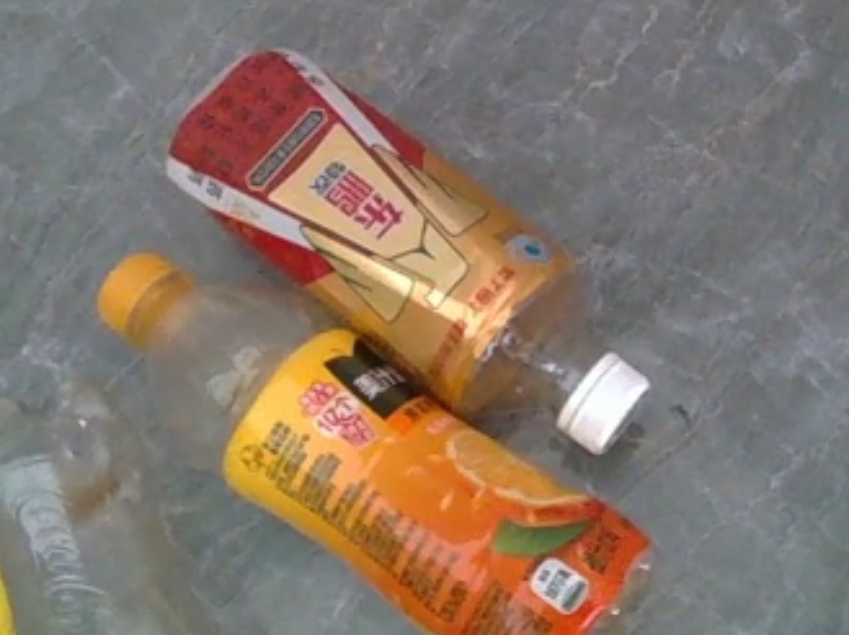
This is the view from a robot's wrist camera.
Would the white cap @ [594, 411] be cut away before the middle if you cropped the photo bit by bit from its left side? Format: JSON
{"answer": "no"}
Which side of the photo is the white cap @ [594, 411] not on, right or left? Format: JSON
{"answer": "left"}
